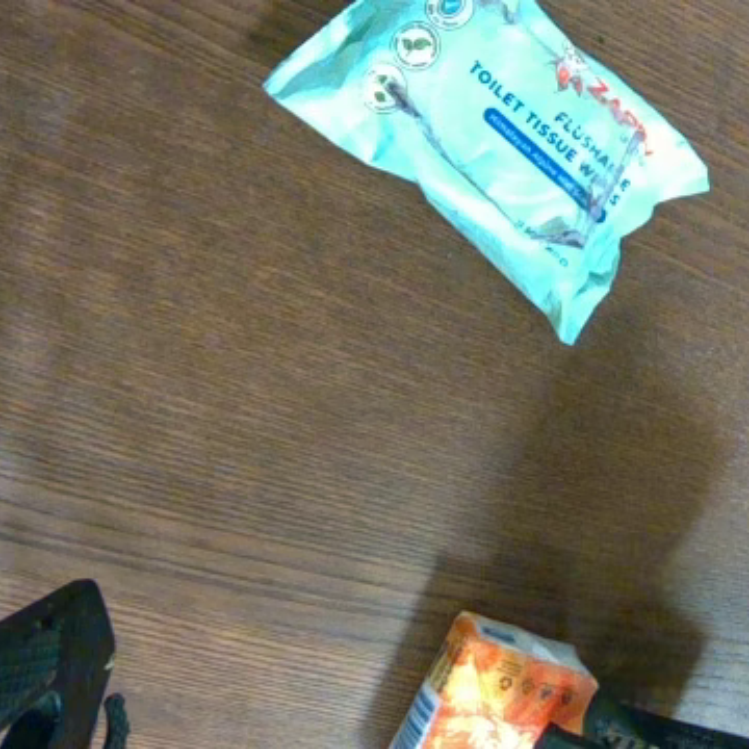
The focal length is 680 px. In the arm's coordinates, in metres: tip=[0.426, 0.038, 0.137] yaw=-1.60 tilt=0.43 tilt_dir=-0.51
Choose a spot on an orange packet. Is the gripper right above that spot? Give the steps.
Orange packet: pixel (510, 683)
Where the gripper would land: (362, 438)
Offset right in the picture ~ 0.049 m
Offset up in the picture ~ -0.084 m
Picture right, in the arm's axes = (cos(yaw), sin(yaw)) = (cos(-1.60), sin(-1.60)) = (-0.029, -1.000)
Picture up, in the arm's axes = (-sin(yaw), cos(yaw)) = (1.000, -0.029)
Move = offset right * picture right + offset up * picture up = 0.049 * (-0.029, -1.000) + (-0.084) * (1.000, -0.029) = (-0.085, -0.047) m
New position = tip + move = (0.426, 0.038) + (-0.085, -0.047) = (0.341, -0.009) m
Distance to move = sqrt((-0.085)**2 + (-0.047)**2) = 0.097 m
Lined up (within 0.02 m)? 0.097 >= 0.02, so no
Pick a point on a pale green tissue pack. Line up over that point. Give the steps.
Pale green tissue pack: pixel (450, 86)
Where the gripper would land: (362, 438)
Offset right in the picture ~ 0.023 m
Offset up in the picture ~ 0.110 m
Picture right, in the arm's axes = (cos(yaw), sin(yaw)) = (cos(-1.60), sin(-1.60)) = (-0.029, -1.000)
Picture up, in the arm's axes = (-sin(yaw), cos(yaw)) = (1.000, -0.029)
Move = offset right * picture right + offset up * picture up = 0.023 * (-0.029, -1.000) + 0.110 * (1.000, -0.029) = (0.109, -0.026) m
New position = tip + move = (0.426, 0.038) + (0.109, -0.026) = (0.535, 0.012) m
Distance to move = sqrt(0.109**2 + (-0.026)**2) = 0.112 m
Lined up before the move (within 0.02 m)? 0.112 >= 0.02, so no
